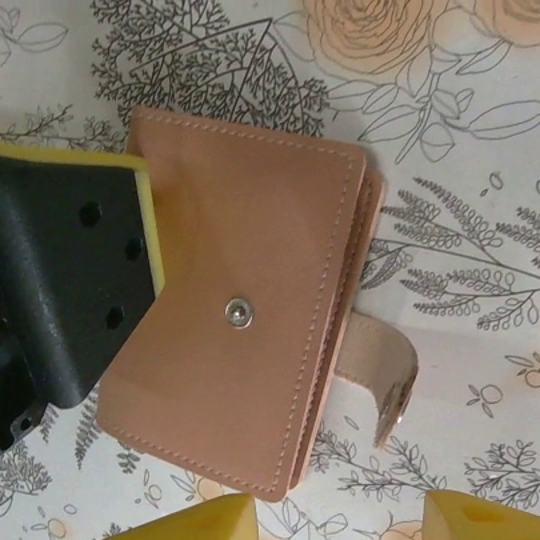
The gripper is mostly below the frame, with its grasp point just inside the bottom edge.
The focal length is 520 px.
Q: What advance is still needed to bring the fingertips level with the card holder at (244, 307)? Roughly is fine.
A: For the fingertips to be even with the card holder at (244, 307), the arm must advance 7 centimeters.
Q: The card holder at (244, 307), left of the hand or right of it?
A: Relative to the end effector, the card holder at (244, 307) falls on the left.
